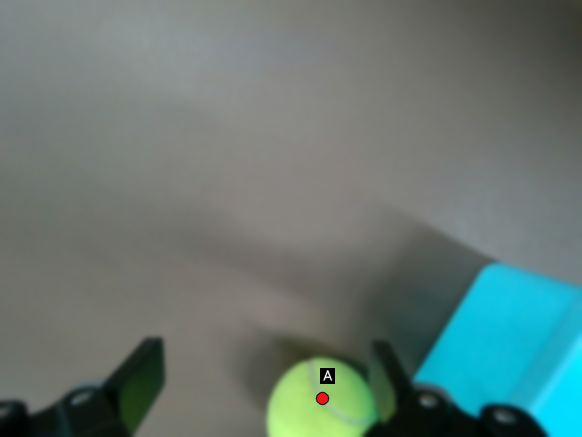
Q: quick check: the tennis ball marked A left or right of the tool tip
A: Should be right.
